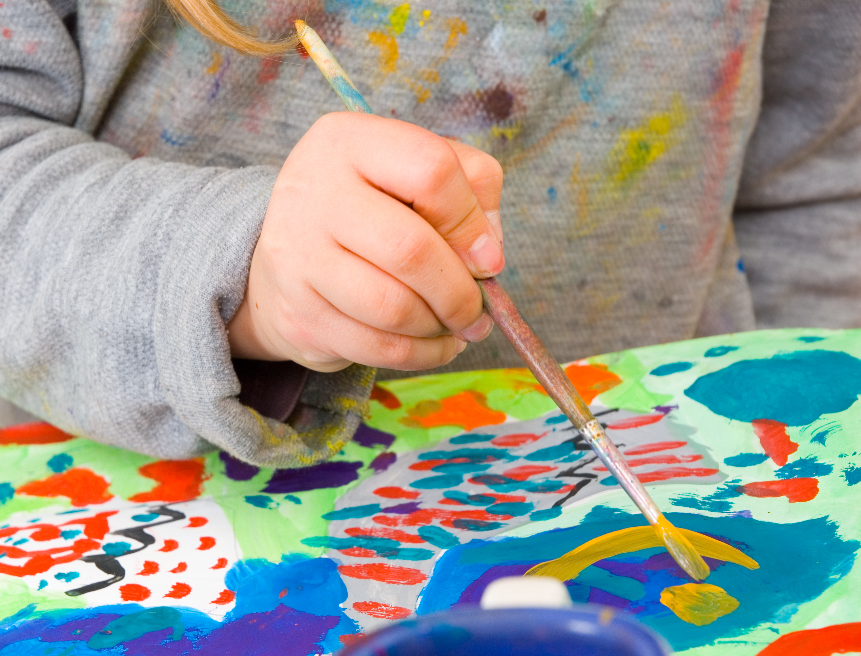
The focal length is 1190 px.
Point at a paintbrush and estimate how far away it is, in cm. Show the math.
Location: (533, 352)
Edges: (296, 21), (701, 580)
Apparent span = √((701 − 296)² + (580 − 21)²) = 690 px
True span ≈ 17.5 cm
Depth = focal length × true span ÷ apparent span = 1190 × 17.5 ÷ 690 = 30.2 cm
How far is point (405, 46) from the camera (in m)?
0.426
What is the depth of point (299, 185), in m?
0.306
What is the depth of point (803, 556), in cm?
28.1
